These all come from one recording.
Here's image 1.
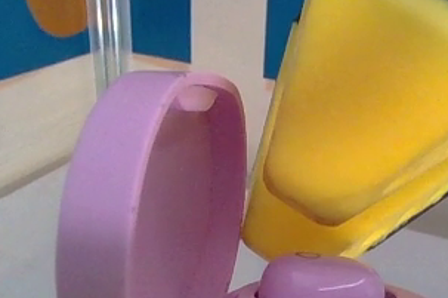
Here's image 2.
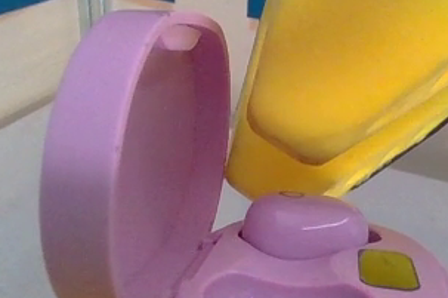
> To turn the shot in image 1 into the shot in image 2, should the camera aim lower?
Yes.
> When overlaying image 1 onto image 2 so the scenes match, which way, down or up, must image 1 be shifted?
Up.
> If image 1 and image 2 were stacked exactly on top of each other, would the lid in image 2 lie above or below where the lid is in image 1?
Above.
